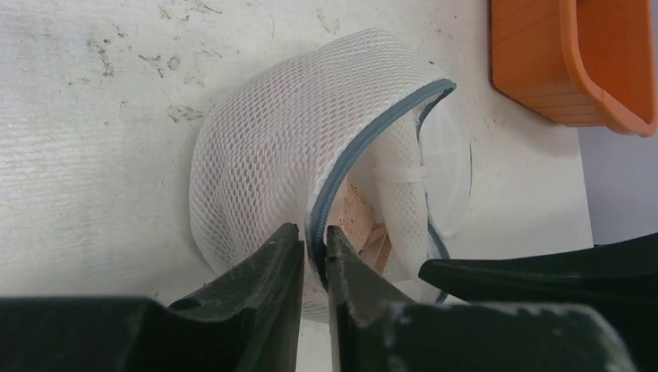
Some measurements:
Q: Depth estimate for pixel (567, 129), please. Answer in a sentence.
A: It's roughly 0.605 m from the lens.
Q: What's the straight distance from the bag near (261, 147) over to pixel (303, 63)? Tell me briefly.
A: Approximately 0.054 m.
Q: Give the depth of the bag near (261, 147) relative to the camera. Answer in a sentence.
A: I'd estimate 0.171 m.
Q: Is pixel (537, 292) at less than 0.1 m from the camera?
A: no
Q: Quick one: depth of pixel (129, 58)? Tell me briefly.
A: 0.225 m from the camera.
